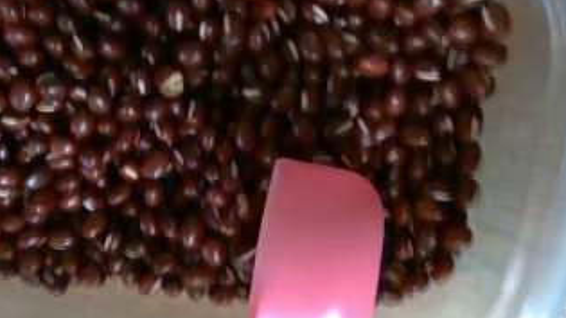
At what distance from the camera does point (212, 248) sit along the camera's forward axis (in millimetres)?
146

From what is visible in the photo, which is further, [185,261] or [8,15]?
[185,261]

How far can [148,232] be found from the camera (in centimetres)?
14.9

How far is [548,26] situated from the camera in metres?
0.169

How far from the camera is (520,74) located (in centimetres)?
17.3

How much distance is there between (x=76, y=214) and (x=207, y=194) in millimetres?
36

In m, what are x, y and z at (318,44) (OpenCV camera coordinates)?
(0.008, -0.026, 0.139)

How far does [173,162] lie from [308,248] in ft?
0.155

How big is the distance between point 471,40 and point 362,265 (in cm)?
5.3

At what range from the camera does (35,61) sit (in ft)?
0.442

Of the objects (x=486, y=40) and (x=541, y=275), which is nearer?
(x=486, y=40)

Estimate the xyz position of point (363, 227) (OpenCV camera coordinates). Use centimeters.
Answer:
(1.7, 1.5, 12.3)

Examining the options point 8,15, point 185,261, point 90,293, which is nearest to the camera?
point 8,15

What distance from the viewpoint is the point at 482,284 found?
193 millimetres

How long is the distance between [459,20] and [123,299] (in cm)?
15.1

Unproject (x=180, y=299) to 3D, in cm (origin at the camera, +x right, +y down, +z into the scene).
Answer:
(-3.8, 5.1, 20.8)

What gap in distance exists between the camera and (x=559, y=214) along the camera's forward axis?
0.601ft

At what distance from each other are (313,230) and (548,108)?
0.307 ft

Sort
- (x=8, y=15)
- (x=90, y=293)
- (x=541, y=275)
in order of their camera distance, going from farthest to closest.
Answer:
(x=90, y=293) > (x=541, y=275) > (x=8, y=15)

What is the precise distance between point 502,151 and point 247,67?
8.6 centimetres

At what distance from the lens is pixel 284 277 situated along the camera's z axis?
0.385 ft

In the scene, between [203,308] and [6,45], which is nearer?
[6,45]

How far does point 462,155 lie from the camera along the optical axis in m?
0.141
